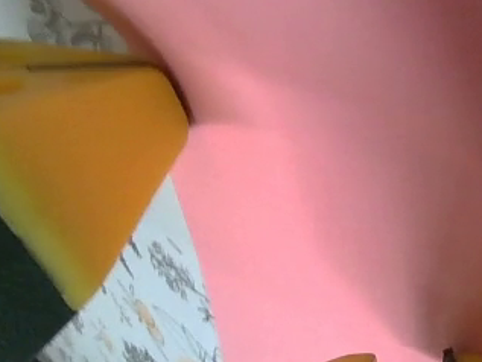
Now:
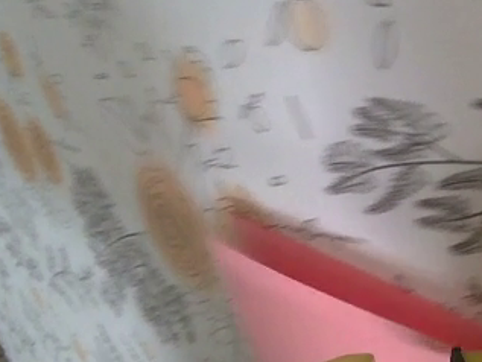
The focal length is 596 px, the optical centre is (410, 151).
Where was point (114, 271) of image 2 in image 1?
out of view
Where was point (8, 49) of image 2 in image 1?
out of view
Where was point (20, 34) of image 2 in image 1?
out of view
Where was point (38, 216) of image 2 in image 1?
out of view
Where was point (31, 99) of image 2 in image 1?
out of view
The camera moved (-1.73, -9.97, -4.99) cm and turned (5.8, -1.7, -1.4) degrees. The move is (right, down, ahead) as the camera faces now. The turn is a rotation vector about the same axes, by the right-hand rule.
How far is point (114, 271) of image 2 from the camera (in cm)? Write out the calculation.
In image 1: out of view, so can't triangulate
Depth ≈ 22.8 cm
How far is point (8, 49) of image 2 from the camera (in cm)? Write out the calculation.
In image 1: out of view, so can't triangulate
Depth ≈ 22.5 cm
